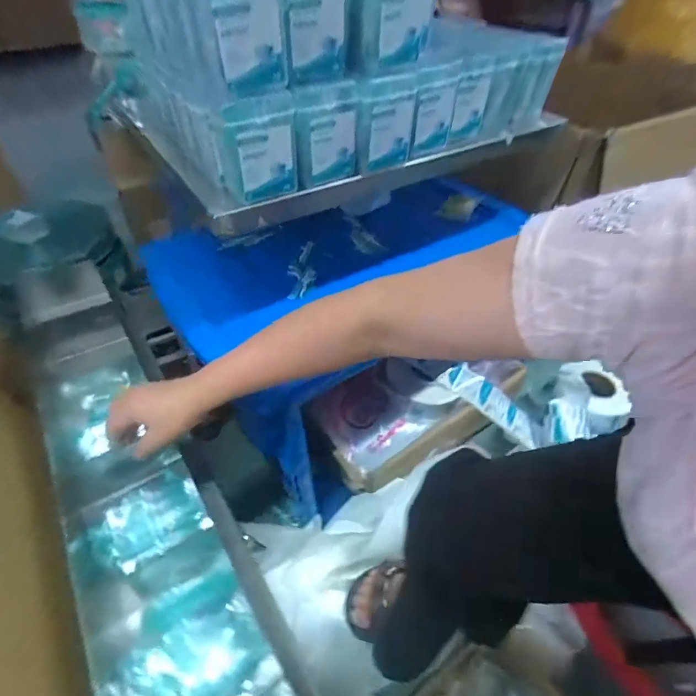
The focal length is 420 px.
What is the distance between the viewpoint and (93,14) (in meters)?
0.741

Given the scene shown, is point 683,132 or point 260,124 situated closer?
point 260,124

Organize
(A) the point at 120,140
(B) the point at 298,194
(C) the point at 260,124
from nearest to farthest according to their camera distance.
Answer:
(C) the point at 260,124
(B) the point at 298,194
(A) the point at 120,140

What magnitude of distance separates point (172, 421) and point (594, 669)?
76.4 centimetres

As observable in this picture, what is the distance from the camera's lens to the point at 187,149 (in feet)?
1.757

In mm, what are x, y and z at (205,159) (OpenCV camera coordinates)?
(-172, -228, 506)

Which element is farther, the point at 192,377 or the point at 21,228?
the point at 21,228

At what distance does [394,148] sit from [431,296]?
0.298 m

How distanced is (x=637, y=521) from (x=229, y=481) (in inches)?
29.98

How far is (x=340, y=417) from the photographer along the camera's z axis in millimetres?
890

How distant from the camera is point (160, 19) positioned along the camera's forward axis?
18.48 inches

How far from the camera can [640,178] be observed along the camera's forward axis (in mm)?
913

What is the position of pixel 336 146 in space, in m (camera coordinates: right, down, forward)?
(-0.013, -0.233, 0.486)

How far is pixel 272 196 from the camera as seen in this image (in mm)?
481

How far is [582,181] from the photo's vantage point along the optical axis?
881mm

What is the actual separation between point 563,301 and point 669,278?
0.155 feet

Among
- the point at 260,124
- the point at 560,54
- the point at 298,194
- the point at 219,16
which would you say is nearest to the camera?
the point at 219,16

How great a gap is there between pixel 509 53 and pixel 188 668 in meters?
0.866

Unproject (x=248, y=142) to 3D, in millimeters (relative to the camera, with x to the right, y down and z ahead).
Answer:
(-102, -212, 430)

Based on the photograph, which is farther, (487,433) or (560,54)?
(487,433)

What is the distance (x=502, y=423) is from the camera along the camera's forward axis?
844 millimetres

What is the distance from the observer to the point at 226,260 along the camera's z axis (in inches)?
26.19

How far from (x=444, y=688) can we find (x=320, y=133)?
779 millimetres
